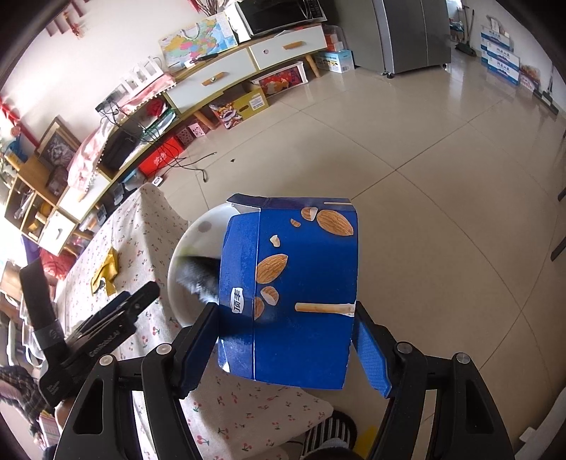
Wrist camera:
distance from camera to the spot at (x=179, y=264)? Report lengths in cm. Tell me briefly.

The estimated depth of the spot at (x=179, y=264) from the camera is 29.6 centimeters.

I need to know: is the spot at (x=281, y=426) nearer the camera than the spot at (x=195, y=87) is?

Yes

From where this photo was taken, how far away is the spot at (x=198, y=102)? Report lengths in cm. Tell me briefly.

From where the picture was taken, the spot at (x=198, y=102) is about 88.1 centimeters away.

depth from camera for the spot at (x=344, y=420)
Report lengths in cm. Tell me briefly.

In this image, the depth of the spot at (x=344, y=420) is roughly 34.9 centimeters.

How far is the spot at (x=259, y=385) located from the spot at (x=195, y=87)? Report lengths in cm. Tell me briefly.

Measured point to point, the spot at (x=259, y=385) and the spot at (x=195, y=87) are 122.5 centimeters apart.

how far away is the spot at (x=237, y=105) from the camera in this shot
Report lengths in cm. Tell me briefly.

The spot at (x=237, y=105) is at a depth of 93.8 centimeters.

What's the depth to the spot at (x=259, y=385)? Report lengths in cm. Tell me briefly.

The spot at (x=259, y=385) has a depth from the camera of 32.2 centimeters.

